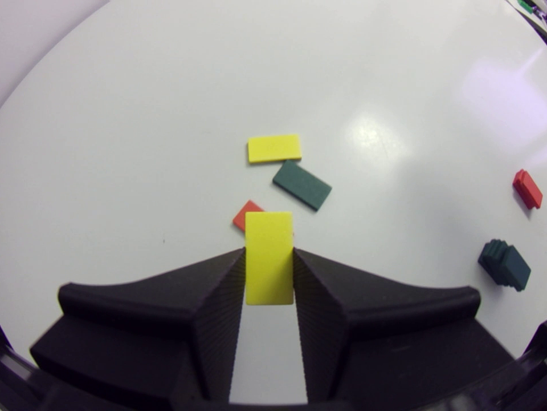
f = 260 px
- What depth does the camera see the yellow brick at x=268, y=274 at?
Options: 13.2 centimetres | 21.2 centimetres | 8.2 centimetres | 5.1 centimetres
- 13.2 centimetres
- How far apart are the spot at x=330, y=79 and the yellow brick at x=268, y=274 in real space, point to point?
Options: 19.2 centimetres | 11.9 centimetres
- 19.2 centimetres
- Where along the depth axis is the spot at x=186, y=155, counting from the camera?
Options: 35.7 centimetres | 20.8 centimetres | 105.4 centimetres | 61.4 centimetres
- 20.8 centimetres
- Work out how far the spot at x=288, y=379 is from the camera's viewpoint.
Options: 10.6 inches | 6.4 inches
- 6.4 inches
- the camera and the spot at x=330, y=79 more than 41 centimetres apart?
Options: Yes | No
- No
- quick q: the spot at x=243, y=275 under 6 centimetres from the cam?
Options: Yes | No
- No
